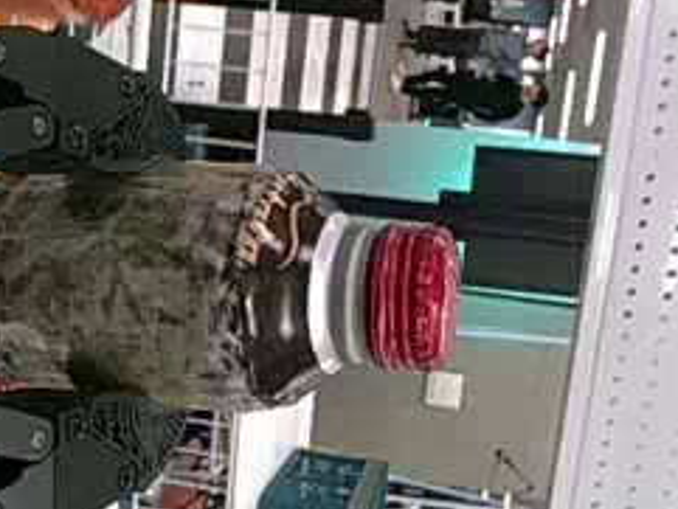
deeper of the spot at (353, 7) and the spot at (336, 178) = the spot at (336, 178)
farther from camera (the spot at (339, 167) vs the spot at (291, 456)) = the spot at (339, 167)
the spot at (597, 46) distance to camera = 6.9 metres
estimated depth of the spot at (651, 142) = 0.4 metres
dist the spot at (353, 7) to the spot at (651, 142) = 1.3 metres
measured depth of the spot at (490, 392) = 2.1 metres
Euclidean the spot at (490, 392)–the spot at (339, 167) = 1.0 metres
